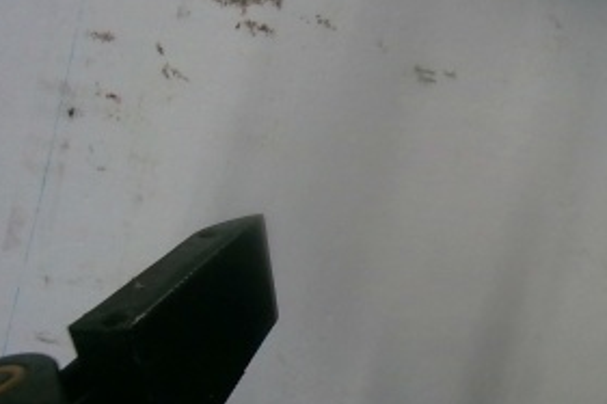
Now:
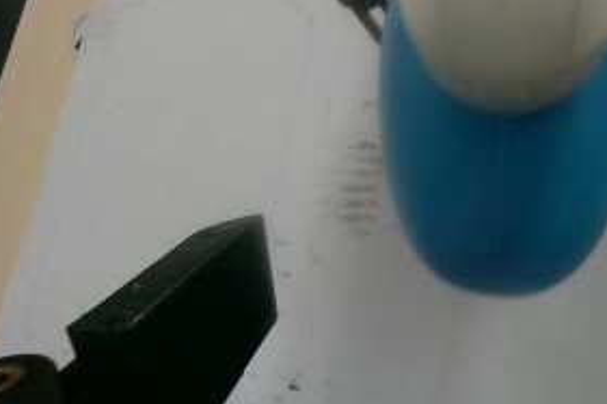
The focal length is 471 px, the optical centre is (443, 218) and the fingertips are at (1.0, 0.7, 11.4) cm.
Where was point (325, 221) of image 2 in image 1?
[191, 0]
